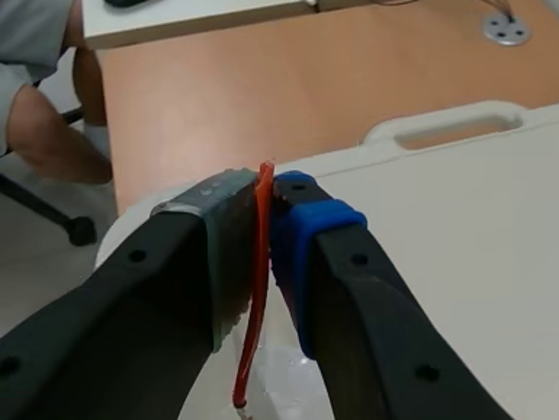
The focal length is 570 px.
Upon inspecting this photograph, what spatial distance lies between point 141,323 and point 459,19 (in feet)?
2.859

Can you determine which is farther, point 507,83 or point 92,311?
point 507,83

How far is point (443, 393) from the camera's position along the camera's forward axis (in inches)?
2.43

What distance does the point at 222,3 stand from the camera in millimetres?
864

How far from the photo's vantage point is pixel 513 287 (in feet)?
1.149

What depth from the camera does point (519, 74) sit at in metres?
0.768

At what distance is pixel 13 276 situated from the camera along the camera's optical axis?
4.519 ft

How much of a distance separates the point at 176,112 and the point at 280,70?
0.158 metres

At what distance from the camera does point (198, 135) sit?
71.8 centimetres

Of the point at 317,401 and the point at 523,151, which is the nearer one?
the point at 317,401

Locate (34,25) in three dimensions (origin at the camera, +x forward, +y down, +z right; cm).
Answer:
(110.1, -35.5, -47.0)

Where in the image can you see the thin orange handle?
(260, 301)

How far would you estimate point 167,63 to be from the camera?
0.802 meters

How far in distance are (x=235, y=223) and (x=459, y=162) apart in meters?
0.323

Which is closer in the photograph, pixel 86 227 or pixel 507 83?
pixel 507 83

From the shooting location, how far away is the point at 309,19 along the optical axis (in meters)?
0.854

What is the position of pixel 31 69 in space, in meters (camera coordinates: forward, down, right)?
(1.149, -0.282, -0.493)

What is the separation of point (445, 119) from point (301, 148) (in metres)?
0.285
